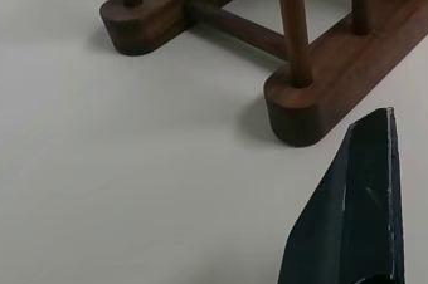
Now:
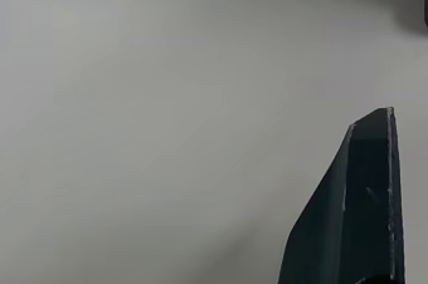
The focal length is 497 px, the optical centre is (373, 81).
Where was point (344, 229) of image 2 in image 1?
on the gripper
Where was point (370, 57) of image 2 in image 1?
[211, 168]
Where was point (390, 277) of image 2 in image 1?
on the gripper
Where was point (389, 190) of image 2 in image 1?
on the gripper
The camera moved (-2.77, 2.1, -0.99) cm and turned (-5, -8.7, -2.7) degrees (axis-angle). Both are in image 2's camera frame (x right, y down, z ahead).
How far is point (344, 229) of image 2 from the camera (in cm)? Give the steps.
Same point in image 1: it moves with the camera, so can't triangulate
Depth by eye ≈ 6.2 cm
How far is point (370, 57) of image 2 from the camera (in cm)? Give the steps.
Same point in image 1: (211, 168)
Lens distortion: small
Corrected for the turn = (211, 168) rotated by (5, 8.7, 2.7) degrees = (290, 116)
Shift in x = 290 - 370 = -80 px
Pixels from centre = 290 - 373 = -83 px
Depth = (focal length × move right - pixels from centre × move ahead) / shift = (497 × (-2.77) - (-83) × (-0.99)) / (-80) = (-1376.69 - 82.17) / (-80) = -1458.86 / (-80) = 18.2 cm
